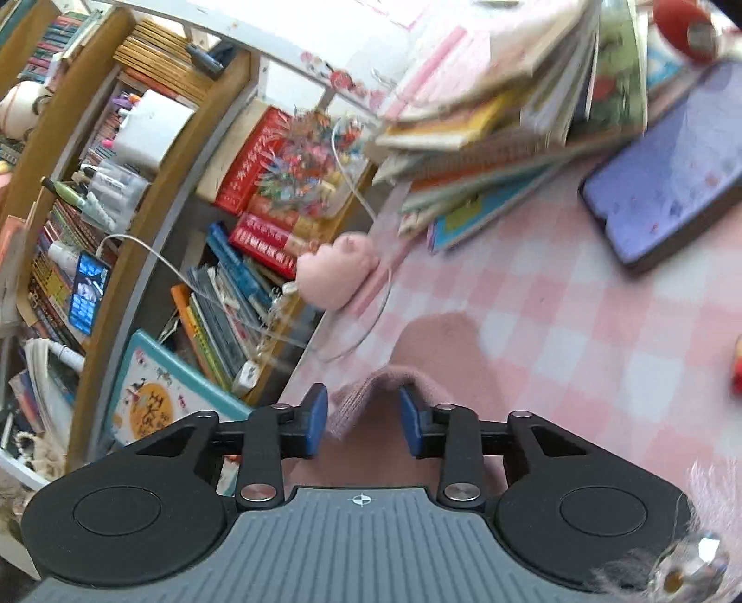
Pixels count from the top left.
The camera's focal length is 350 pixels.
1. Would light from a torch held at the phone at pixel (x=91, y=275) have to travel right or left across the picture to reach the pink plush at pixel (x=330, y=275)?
right
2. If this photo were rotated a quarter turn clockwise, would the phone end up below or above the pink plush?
above
